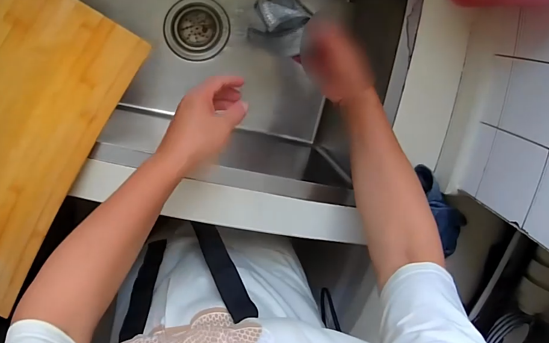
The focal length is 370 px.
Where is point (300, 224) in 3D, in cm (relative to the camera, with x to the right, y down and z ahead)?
(3.8, 7.7, 53.7)

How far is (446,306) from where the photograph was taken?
291mm

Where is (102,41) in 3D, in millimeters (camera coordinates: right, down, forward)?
(-203, -155, 390)

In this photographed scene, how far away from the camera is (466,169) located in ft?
1.62

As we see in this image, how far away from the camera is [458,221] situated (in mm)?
583

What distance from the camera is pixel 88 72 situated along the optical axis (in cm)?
39.3

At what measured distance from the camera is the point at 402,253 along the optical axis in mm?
388

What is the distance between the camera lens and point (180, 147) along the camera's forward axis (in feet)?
1.16

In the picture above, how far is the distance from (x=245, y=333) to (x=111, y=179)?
0.27 m

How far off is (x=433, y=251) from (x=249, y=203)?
255 millimetres

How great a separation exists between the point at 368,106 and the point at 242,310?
0.29 metres

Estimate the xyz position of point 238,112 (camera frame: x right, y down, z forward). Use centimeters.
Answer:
(-3.9, -6.4, 40.2)

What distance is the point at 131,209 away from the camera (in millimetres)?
325

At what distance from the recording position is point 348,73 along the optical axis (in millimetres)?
447

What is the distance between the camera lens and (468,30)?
49.1 cm
